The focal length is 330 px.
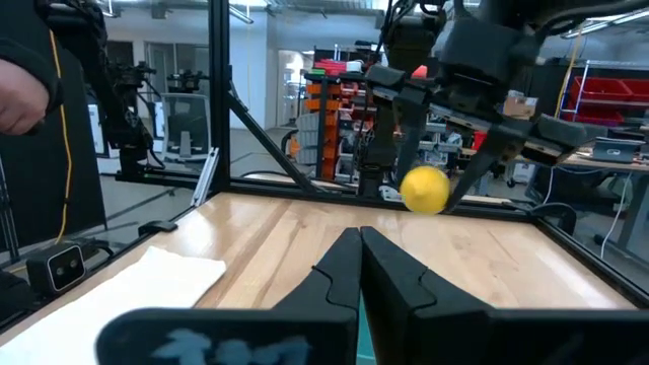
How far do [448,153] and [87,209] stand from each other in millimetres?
2558

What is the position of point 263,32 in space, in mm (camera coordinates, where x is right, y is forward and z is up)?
(-900, 4713, 2171)

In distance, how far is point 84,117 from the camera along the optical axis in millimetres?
2235

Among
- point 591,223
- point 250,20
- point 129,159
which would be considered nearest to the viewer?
point 129,159

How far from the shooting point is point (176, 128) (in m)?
3.143

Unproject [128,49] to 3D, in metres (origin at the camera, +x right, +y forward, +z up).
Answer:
(-2.736, 4.521, 1.868)

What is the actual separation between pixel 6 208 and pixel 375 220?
2.333m

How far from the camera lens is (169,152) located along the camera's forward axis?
10.498 feet

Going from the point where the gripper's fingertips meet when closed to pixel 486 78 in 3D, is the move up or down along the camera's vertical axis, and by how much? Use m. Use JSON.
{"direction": "up", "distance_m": 0.100}

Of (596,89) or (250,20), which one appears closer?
(596,89)

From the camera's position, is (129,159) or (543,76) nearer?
(129,159)

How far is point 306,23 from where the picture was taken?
4681 mm

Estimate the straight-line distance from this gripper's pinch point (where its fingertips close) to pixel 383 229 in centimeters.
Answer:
54.6

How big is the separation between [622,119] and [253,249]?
4.668m

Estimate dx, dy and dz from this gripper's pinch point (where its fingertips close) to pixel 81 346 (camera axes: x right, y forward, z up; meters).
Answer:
(-0.241, 0.198, -0.134)

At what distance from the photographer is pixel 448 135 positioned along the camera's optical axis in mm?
2226

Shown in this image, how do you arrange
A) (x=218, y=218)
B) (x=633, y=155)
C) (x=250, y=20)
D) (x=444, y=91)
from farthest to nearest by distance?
(x=250, y=20)
(x=633, y=155)
(x=218, y=218)
(x=444, y=91)

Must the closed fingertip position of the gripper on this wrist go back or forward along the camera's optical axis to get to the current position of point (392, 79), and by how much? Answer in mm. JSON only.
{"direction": "forward", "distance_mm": 192}

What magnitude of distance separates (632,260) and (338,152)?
234.9 centimetres

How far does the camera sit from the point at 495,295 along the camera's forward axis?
443 mm

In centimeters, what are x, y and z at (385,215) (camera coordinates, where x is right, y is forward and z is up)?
(13.0, 71.6, -6.8)

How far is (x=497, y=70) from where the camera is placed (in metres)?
0.236

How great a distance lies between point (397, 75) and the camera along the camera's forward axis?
301 millimetres

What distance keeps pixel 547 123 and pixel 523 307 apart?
0.900ft

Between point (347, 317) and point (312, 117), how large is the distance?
2786mm

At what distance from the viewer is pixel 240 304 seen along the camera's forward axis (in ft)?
1.288

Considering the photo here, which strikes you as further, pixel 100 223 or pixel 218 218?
pixel 100 223
